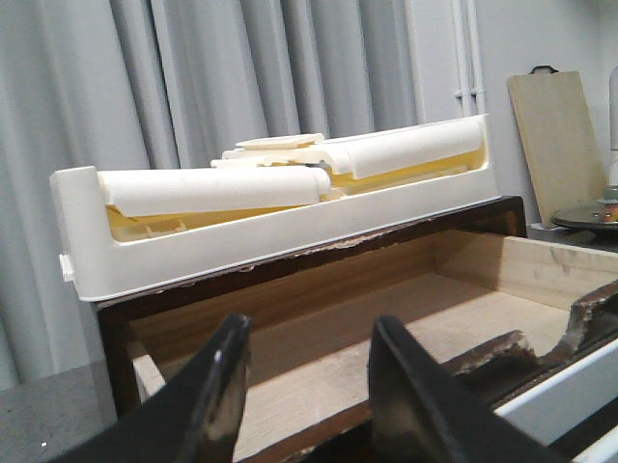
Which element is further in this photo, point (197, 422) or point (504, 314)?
point (504, 314)

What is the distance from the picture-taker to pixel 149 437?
61mm

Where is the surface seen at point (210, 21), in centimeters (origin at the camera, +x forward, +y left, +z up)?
(80.1, 16.6, 31.9)

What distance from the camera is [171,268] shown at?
0.271m

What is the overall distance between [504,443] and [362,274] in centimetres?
38.3

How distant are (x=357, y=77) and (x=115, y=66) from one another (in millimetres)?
476

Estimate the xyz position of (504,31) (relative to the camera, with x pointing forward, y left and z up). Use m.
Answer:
(1.173, -0.476, 0.442)

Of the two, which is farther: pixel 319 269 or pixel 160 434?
pixel 319 269

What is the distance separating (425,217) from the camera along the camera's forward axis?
0.365m

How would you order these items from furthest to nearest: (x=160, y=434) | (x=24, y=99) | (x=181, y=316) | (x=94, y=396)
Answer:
1. (x=24, y=99)
2. (x=94, y=396)
3. (x=181, y=316)
4. (x=160, y=434)

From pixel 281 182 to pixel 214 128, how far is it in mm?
547

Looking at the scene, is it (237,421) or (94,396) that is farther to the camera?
(94,396)

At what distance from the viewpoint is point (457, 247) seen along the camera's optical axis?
1.501 ft

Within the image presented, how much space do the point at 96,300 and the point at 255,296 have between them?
0.150 metres

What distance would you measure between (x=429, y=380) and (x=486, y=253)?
0.379 m

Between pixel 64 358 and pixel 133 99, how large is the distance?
0.403 meters

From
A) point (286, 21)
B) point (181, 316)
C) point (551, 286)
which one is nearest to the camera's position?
point (181, 316)

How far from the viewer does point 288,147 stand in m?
0.387

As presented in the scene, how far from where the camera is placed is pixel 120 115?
2.378 feet

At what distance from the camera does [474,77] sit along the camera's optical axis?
1114 mm

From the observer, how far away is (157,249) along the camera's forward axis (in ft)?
0.876

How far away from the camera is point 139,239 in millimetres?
268

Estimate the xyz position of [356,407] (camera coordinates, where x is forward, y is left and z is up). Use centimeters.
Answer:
(16.0, -1.6, -6.5)
